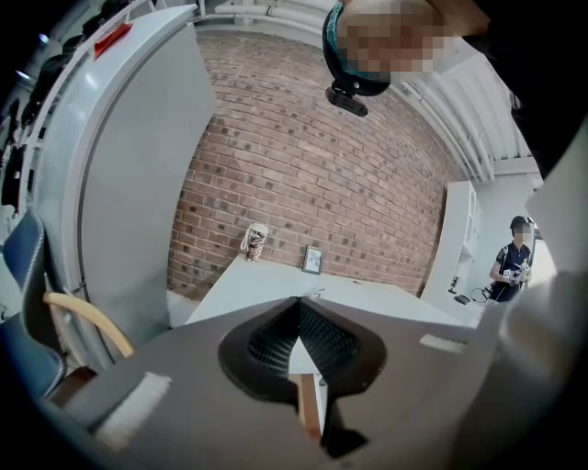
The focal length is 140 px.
Next: the spot at (405, 279) or the cup near (254, 241), which is closer to the camera?
cup near (254, 241)
Next: the spot at (204, 306) or the spot at (196, 344), which is closer to the camera?
spot at (196, 344)
Next: the desk near (265, 291) or the spot at (304, 256), which is closer to the camera?
desk near (265, 291)
Next: the spot at (224, 136) or the spot at (200, 306), which is closer to the camera?
spot at (200, 306)
Along the viewing direction, how far away is the spot at (317, 240)? I need it in m. Number only.
0.793
Give an estimate of the distance between the cup near (254, 241) and the desk near (265, 291). I need it in m. Number only.
0.251
